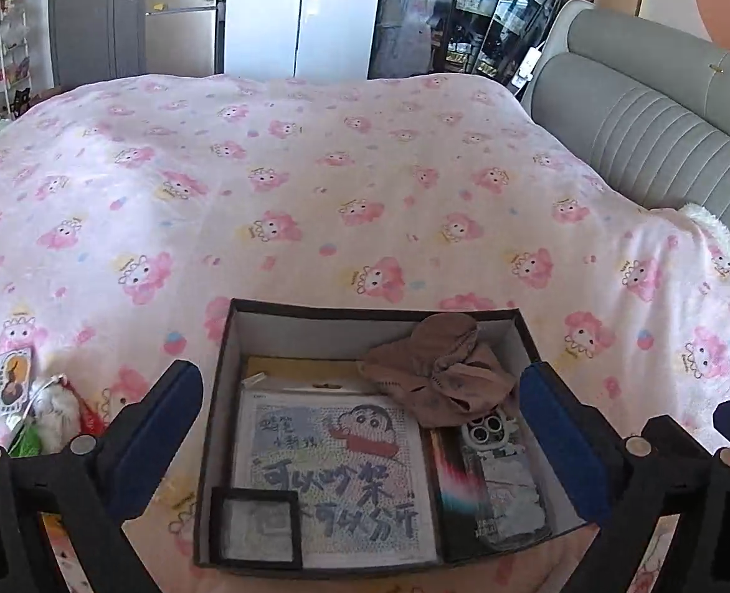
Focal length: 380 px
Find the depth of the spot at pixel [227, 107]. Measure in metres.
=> 0.976 m.
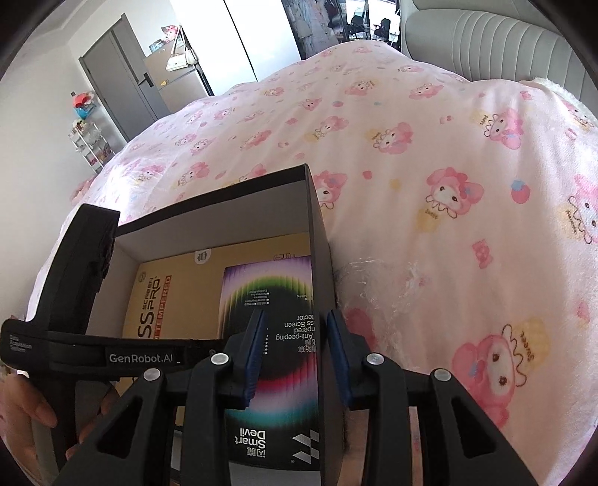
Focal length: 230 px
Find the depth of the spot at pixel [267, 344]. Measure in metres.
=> 0.175 m.
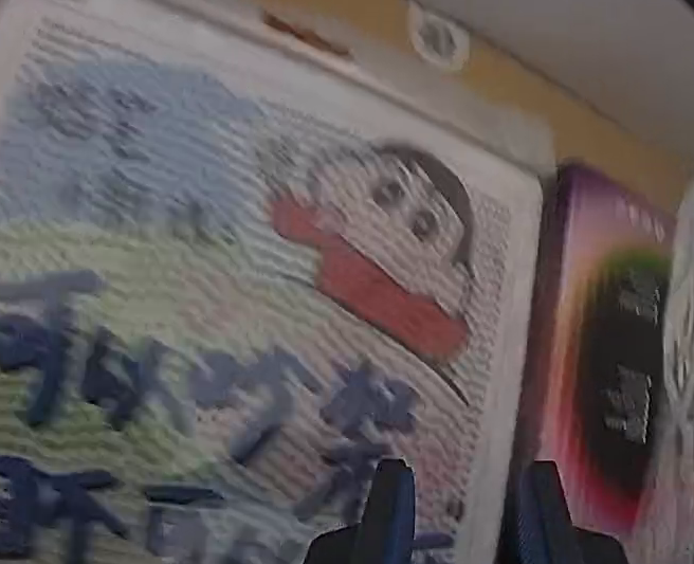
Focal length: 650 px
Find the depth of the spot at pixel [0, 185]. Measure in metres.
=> 0.128 m.
